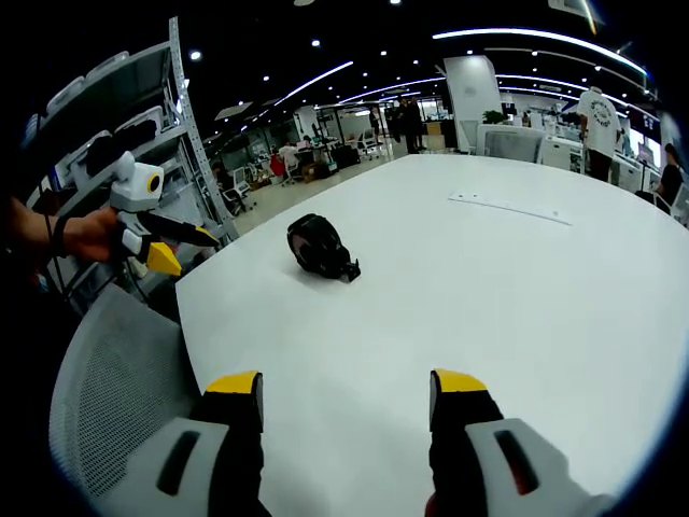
**Question:** In three-dimensional space, how far apart are pixel (284,326) and pixel (278,203)? Use millimetres. Roughly is fine. Leave out the unit.
**Answer:** 3837

**Question:** Which is farther from the spot the photo was taken from, pixel (278,203) or pixel (292,354)?
**Answer:** pixel (278,203)

**Question:** Report the depth value at pixel (515,282). Use millimetres. Roughly is fine. Leave out the unit.
**Answer:** 229

**Question:** distance from camera to pixel (275,448)? Use millimetres. Roughly is fine. Leave out the unit.
**Answer:** 144

**Question:** Give me the range from the camera to pixel (419,388). Use millimetres. Roughly is fine. Leave out the unit.
**Answer:** 170

**Question:** depth check: pixel (193,120) vs pixel (284,326), which is farther
**Answer:** pixel (193,120)

**Question:** I need the actual distance from pixel (275,448) to pixel (515,282), not the on-screen one. Use millimetres. Roughly is fine. Leave out the unit.
**Answer:** 319

